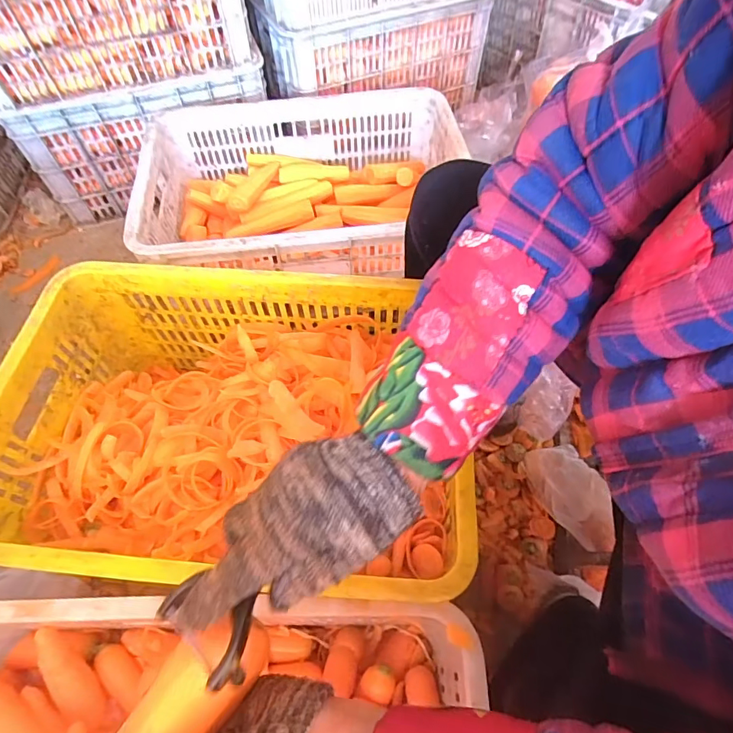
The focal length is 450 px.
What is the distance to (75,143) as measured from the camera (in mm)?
896

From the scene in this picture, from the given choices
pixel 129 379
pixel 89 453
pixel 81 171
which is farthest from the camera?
pixel 81 171

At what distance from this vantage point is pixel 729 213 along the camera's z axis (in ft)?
0.506

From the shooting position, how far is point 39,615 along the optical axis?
38.8cm

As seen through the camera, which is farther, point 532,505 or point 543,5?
point 543,5

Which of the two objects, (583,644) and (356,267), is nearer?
(583,644)

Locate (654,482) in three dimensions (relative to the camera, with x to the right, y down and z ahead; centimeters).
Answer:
(13.4, 5.4, 20.9)

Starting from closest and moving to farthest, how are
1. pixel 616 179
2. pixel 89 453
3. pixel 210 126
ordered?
1. pixel 616 179
2. pixel 89 453
3. pixel 210 126

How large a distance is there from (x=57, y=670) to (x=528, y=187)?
0.583 m

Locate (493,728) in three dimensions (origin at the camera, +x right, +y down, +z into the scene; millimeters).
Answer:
(61, 174, 216)

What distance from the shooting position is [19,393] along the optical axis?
518 mm

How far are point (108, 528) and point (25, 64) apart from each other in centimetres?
80.4

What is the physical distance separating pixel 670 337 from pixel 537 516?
562mm

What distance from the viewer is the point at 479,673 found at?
1.147 feet

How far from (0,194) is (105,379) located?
0.747 m

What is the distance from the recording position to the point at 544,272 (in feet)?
0.842

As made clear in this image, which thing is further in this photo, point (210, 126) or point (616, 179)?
point (210, 126)

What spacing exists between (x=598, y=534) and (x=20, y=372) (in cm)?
79.1

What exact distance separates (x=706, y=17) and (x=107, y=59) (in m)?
0.967

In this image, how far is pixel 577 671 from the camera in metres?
0.533

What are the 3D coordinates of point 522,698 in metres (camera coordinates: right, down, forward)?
(0.183, 0.391, 0.527)

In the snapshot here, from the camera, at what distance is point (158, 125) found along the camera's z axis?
2.617ft

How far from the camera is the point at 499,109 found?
105.9 cm
